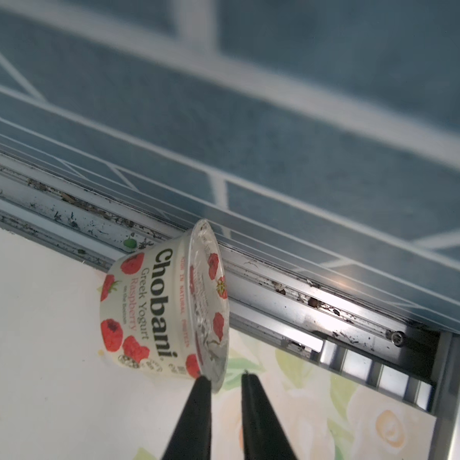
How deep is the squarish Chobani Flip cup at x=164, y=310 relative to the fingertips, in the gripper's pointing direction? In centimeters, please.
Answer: Roughly 3.2 centimeters.
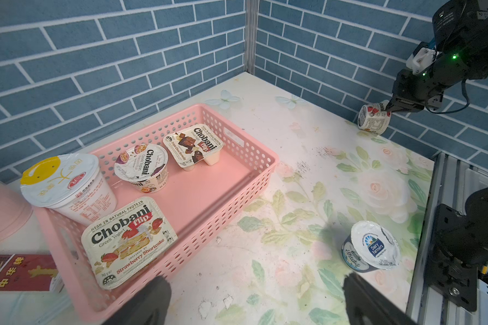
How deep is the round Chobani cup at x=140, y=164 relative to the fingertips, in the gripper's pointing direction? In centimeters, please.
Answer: Roughly 25.7 centimeters.
